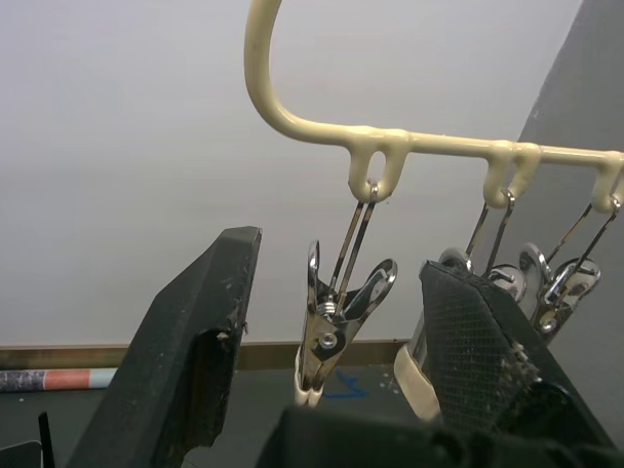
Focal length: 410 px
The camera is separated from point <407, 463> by 1.9 inches.
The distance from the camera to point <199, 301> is 2.7 inches.
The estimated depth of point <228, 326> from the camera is 2.5 inches.
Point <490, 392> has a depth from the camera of 2.8 inches.
